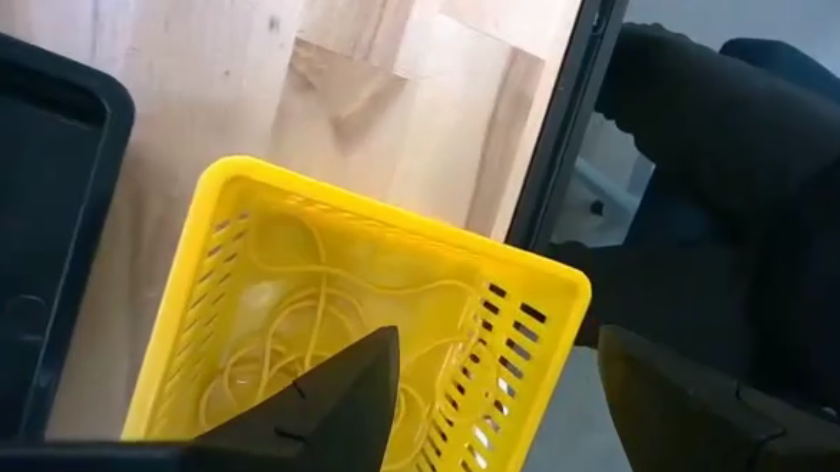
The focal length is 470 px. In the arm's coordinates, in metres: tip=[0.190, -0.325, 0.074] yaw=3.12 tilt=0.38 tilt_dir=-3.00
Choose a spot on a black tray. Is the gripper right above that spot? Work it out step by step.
Black tray: pixel (66, 108)
Going straight down, the gripper lands at: (413, 256)
Offset right in the image: about -0.101 m
Offset up in the image: about 0.054 m
Image right, in the arm's axes = (cos(yaw), sin(yaw)) = (cos(3.12), sin(3.12)) = (-1.000, 0.022)
Image up, in the arm's axes = (-sin(yaw), cos(yaw)) = (-0.022, -1.000)
Move = offset right * image right + offset up * image up = -0.101 * (-1.000, 0.022) + 0.054 * (-0.022, -1.000) = (0.100, -0.056) m
Target = tip + move = (0.190, -0.325) + (0.100, -0.056) = (0.290, -0.381) m
Length of the move = sqrt(0.100^2 + (-0.056)^2) = 0.115 m
Lined up (within 0.02 m)? 0.115 >= 0.02, so no
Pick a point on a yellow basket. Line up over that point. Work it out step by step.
Yellow basket: pixel (311, 264)
Going straight down, the gripper lands at: (413, 256)
Offset right in the image: about -0.038 m
Offset up in the image: about 0.000 m
Image right, in the arm's axes = (cos(yaw), sin(yaw)) = (cos(3.12), sin(3.12)) = (-1.000, 0.022)
Image up, in the arm's axes = (-sin(yaw), cos(yaw)) = (-0.022, -1.000)
Move = offset right * image right + offset up * image up = -0.038 * (-1.000, 0.022) + 0.000 * (-0.022, -1.000) = (0.038, -0.001) m
Target = tip + move = (0.190, -0.325) + (0.038, -0.001) = (0.228, -0.326) m
Length of the move = sqrt(0.038^2 + (-0.001)^2) = 0.038 m
Already lined up (within 0.02 m)? 0.038 >= 0.02, so no
